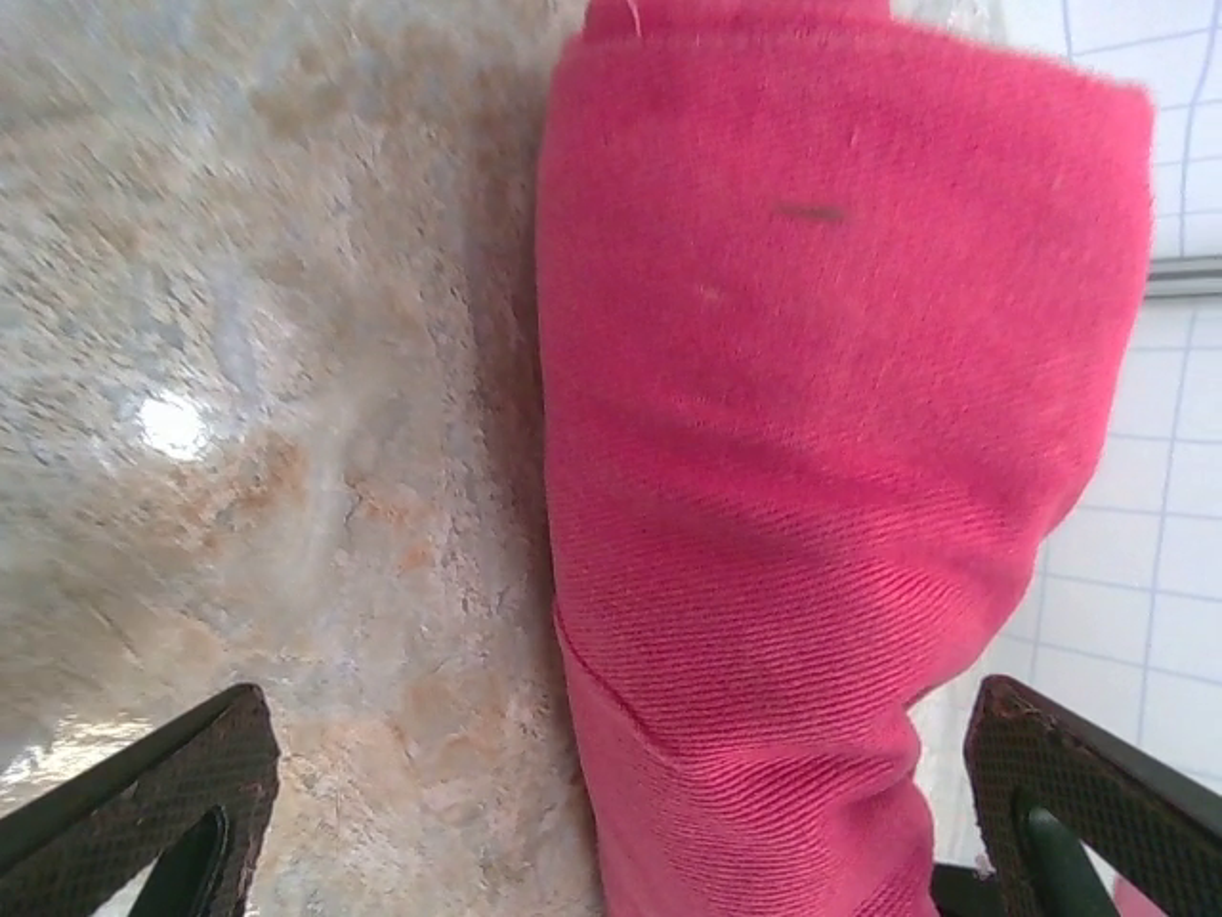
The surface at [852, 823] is eight centimetres above the counter.
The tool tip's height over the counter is six centimetres.
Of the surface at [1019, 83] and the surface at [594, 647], the surface at [1019, 83] is higher.
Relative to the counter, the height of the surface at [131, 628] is zero centimetres.
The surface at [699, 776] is six centimetres above the counter.
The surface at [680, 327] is five centimetres above the counter.
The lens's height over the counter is twelve centimetres.
